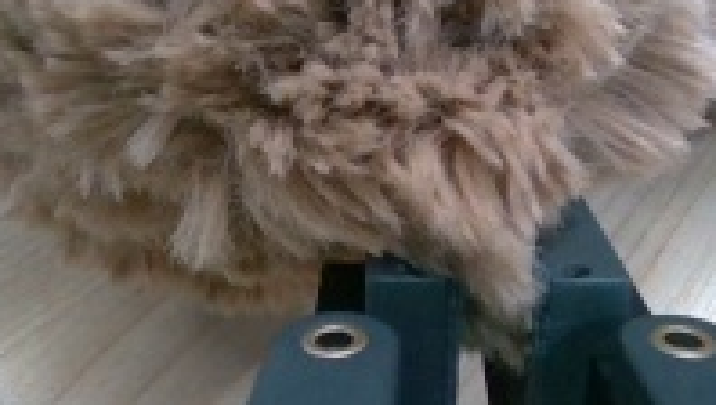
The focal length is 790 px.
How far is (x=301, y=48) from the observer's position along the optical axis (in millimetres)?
88

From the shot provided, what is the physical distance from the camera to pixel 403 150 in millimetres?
87

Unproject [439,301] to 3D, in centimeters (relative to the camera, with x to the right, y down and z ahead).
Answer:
(0.9, 1.1, 8.5)

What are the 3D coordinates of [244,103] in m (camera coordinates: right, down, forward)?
(-0.013, -0.011, 0.090)

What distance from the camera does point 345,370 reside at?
7.2 centimetres

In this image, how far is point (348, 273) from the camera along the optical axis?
95 mm

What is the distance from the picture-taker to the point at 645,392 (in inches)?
2.63

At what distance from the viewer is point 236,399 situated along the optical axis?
5.78 inches

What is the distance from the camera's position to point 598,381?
0.257ft

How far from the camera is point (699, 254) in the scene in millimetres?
184

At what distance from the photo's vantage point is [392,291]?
8.5cm

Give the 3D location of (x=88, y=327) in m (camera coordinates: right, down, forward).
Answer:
(-0.051, 0.024, 0.152)
